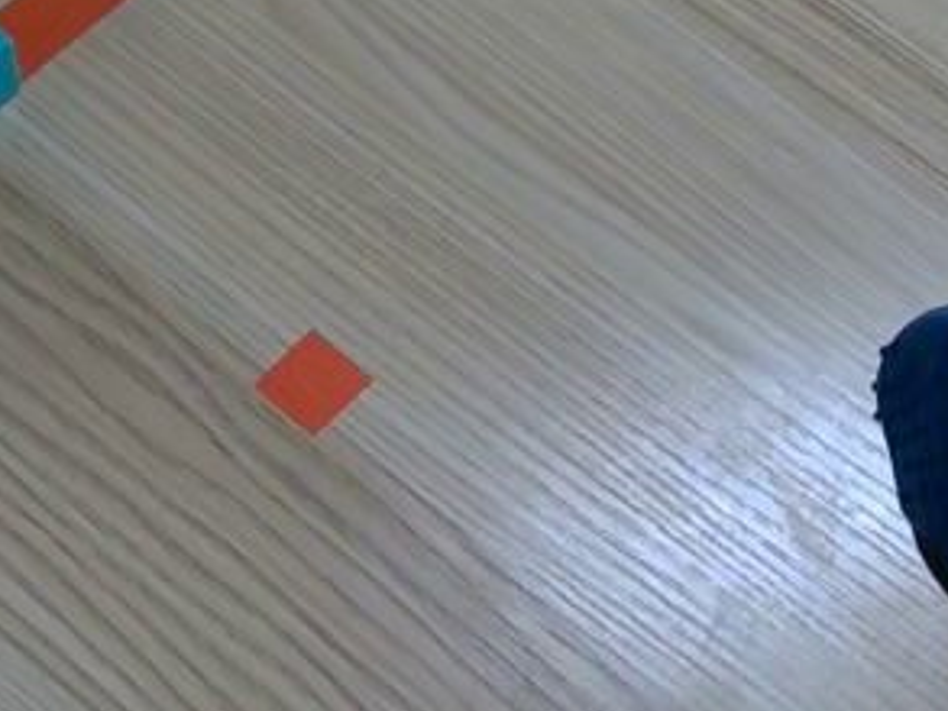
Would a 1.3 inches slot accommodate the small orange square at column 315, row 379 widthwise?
Yes.
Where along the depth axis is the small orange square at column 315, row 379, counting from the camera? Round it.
Around 31 centimetres.
